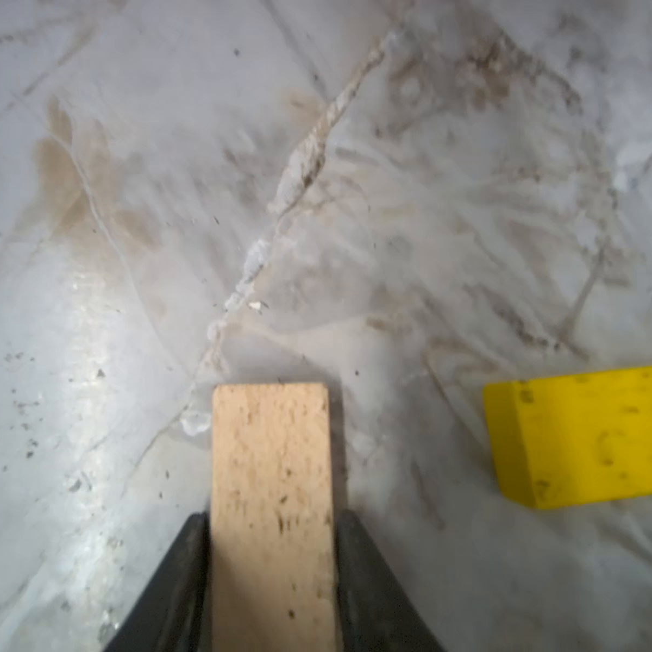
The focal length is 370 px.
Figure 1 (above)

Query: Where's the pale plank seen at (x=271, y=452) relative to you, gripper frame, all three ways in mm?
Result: left by 1 / up by 22 / forward by 4
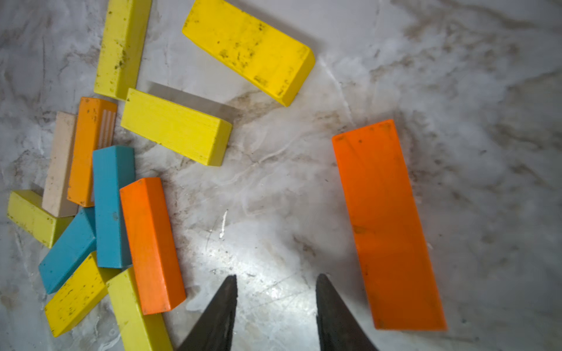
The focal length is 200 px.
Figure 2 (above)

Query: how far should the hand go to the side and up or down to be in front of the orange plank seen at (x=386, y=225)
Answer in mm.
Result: right by 50 / up by 28
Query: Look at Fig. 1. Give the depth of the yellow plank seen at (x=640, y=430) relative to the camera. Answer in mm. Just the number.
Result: 94
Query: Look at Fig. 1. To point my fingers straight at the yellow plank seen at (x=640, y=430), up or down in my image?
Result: up
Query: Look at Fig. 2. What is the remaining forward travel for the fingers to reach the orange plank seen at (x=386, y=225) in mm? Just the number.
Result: 9
